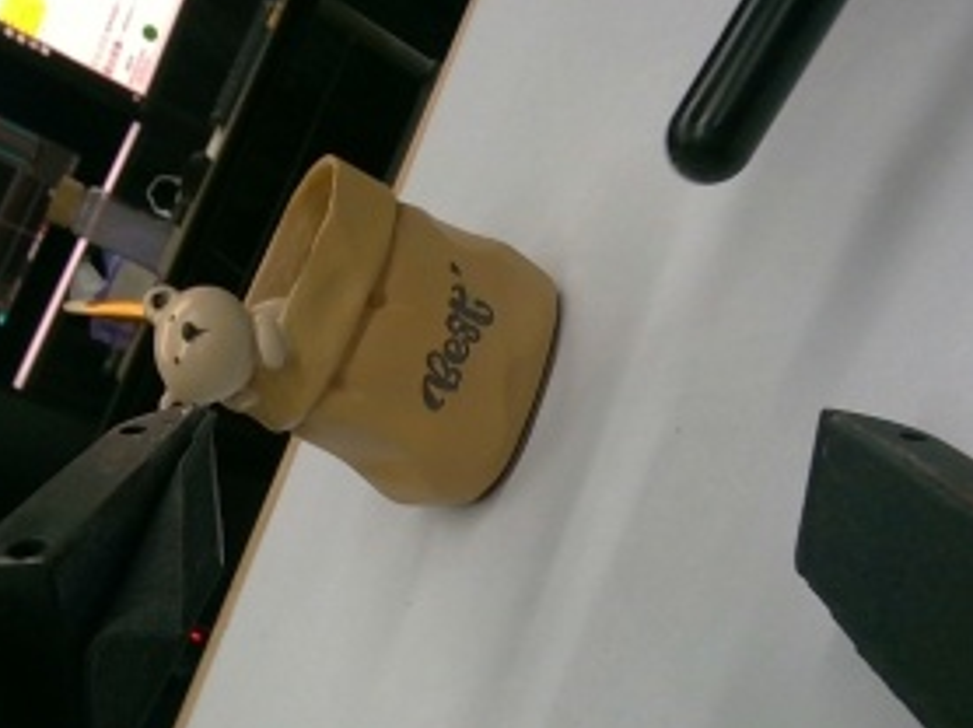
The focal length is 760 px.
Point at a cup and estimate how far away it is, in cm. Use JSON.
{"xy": [432, 344], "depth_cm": 19.9}
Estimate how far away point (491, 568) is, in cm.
20.9
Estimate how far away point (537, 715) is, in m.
0.17
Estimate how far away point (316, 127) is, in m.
1.65
